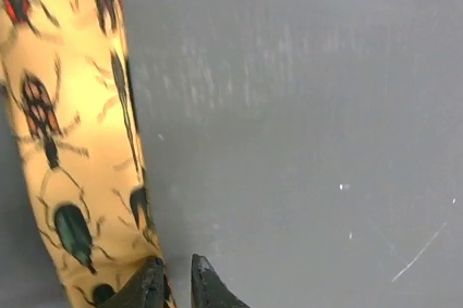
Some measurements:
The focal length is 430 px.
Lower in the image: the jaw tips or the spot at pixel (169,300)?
The spot at pixel (169,300)

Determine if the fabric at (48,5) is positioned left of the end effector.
Yes

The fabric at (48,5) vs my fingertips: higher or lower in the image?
Higher

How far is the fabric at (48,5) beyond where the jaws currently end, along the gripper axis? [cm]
3.6 cm

